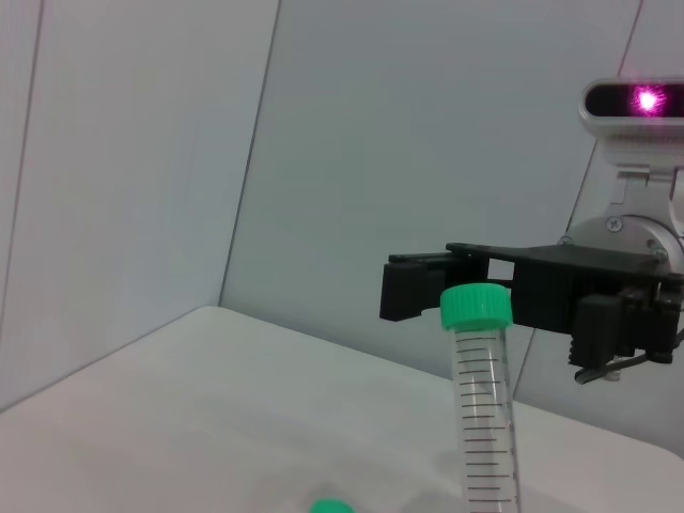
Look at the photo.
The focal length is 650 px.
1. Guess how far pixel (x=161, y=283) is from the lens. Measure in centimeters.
68.4 centimeters
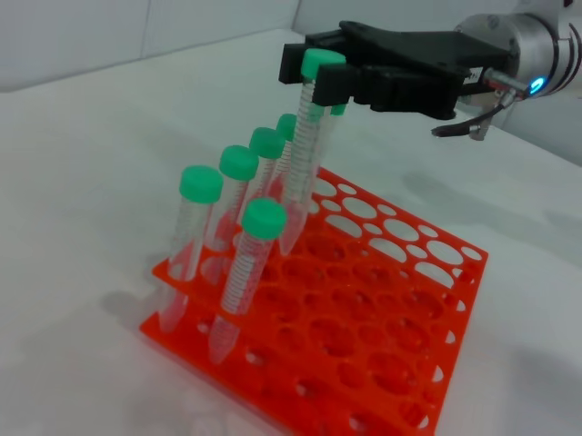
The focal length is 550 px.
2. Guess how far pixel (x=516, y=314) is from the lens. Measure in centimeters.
47.3 centimeters
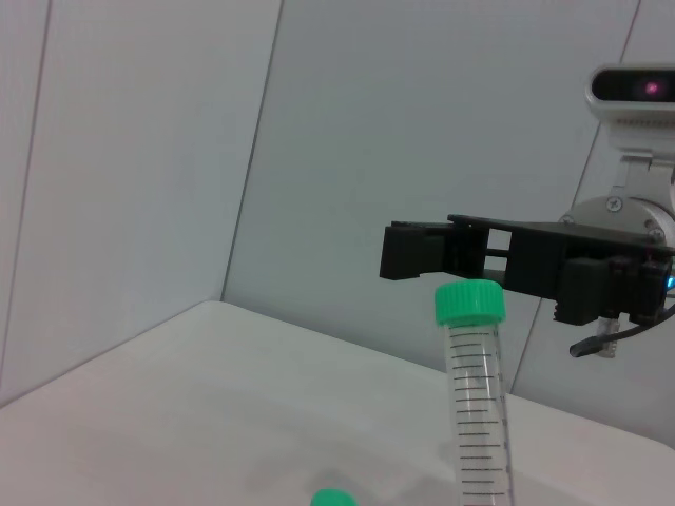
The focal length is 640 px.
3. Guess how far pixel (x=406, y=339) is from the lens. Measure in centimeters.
80.9 centimeters
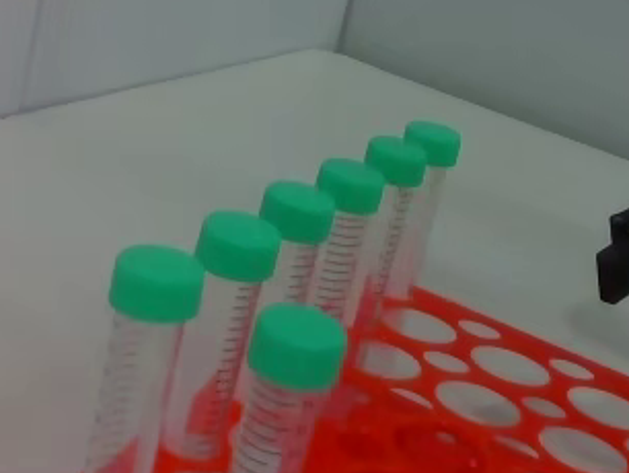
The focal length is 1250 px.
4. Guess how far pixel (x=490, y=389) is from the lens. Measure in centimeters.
42.2 centimeters
